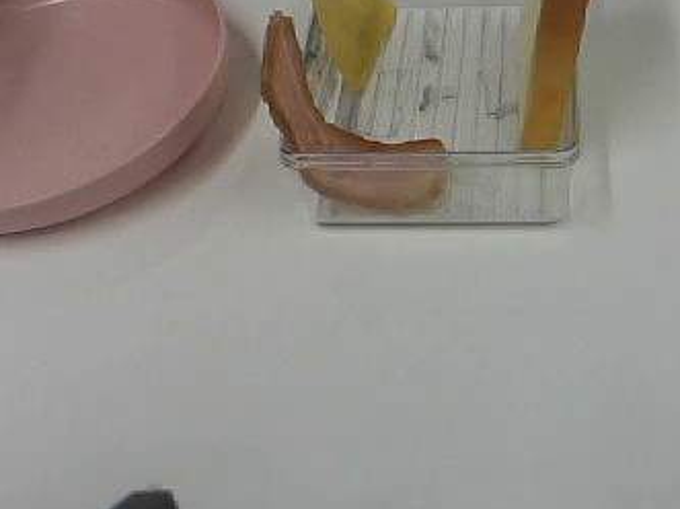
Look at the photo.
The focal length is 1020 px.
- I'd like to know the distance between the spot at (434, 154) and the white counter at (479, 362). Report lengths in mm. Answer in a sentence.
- A straight line from the spot at (434, 154) to the white counter at (479, 362) would be 93 millimetres long.
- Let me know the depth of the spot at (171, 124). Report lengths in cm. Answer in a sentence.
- From the lens, the spot at (171, 124) is about 50.5 centimetres away.
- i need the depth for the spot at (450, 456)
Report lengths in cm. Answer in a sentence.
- The spot at (450, 456) is at a depth of 39.3 centimetres.
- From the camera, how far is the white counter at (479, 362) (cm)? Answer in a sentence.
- In this image, the depth of the white counter at (479, 362) is roughly 42.0 centimetres.
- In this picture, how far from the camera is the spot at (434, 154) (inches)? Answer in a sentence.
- The distance between the lens and the spot at (434, 154) is 17.5 inches.
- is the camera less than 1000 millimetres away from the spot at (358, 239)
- yes
